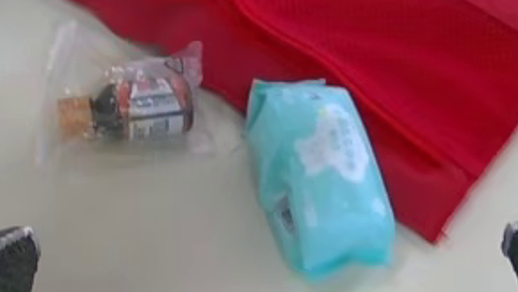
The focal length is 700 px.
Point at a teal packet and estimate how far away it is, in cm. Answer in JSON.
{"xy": [323, 189], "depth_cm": 28.5}
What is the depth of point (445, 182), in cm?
31.4
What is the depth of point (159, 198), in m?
0.307
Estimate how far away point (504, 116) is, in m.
0.339
